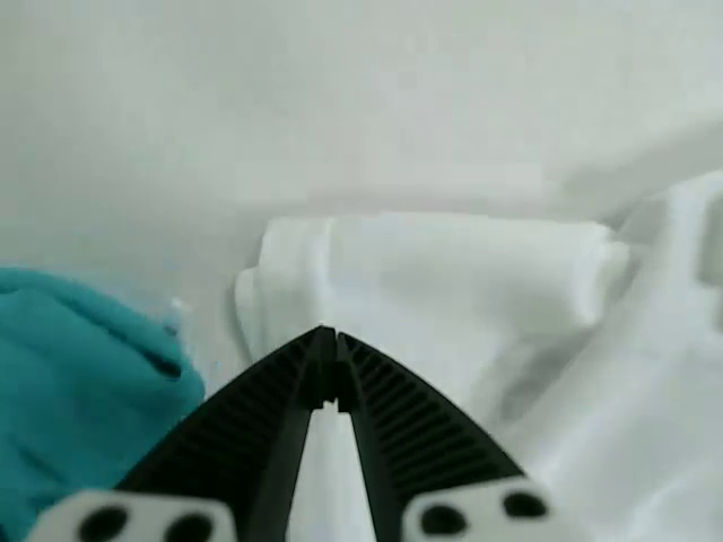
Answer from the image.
which farther the point at 478,226 vs the point at 379,391:
The point at 478,226.
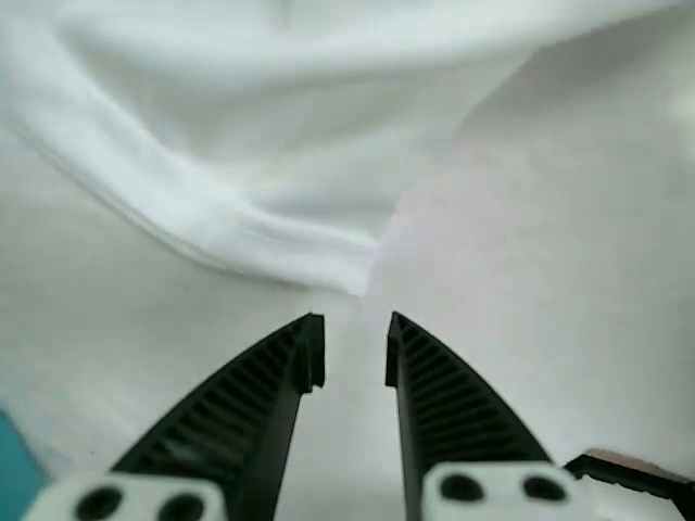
which farther the point at 604,56 vs the point at 591,256:
The point at 591,256.
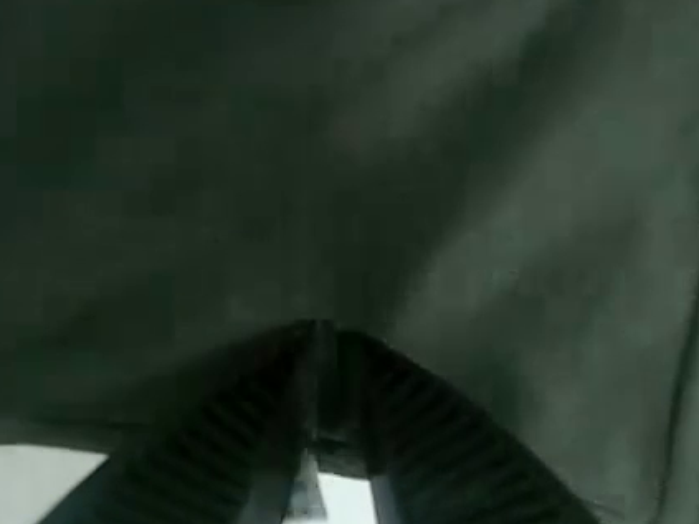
which farther the point at 425,496 vs the point at 133,238:
The point at 133,238.
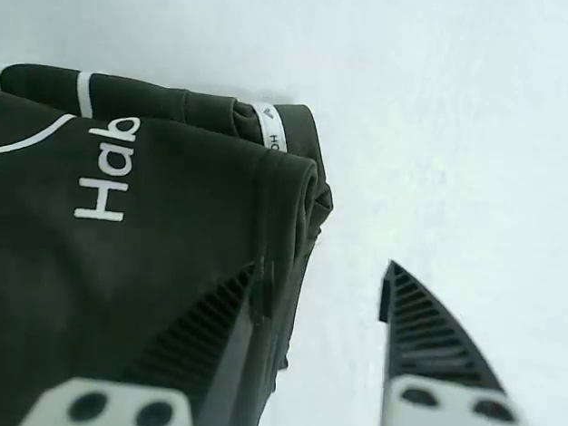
which farther the point at 396,407 vs the point at 394,101:
The point at 394,101.
